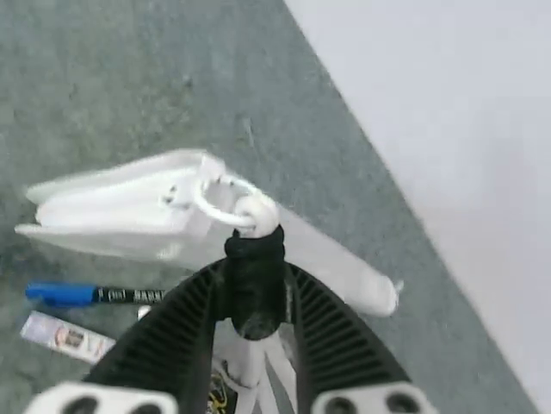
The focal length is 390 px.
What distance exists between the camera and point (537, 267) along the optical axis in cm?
38.8

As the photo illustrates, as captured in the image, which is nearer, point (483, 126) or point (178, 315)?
point (178, 315)

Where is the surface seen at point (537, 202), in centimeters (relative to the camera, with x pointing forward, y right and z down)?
(35.6, 23.2, -0.5)

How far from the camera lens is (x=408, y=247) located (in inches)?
17.10

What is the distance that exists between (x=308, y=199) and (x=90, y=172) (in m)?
0.194

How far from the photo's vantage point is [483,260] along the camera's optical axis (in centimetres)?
42.3

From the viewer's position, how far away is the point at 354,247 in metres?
0.398

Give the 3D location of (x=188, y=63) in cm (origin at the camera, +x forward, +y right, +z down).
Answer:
(36.2, -8.8, -13.4)

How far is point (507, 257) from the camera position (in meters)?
0.402

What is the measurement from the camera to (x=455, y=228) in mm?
431

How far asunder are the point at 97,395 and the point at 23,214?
0.256 metres

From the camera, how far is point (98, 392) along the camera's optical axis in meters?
0.073

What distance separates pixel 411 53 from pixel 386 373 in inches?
14.16

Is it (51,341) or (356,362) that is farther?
(51,341)

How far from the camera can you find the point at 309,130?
411 millimetres

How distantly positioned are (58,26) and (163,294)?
234 mm

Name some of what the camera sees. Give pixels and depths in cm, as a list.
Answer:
- blue pen [87,296]: 27.9 cm

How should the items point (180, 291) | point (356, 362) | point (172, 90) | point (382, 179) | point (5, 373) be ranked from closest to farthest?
point (356, 362) < point (180, 291) < point (5, 373) < point (172, 90) < point (382, 179)
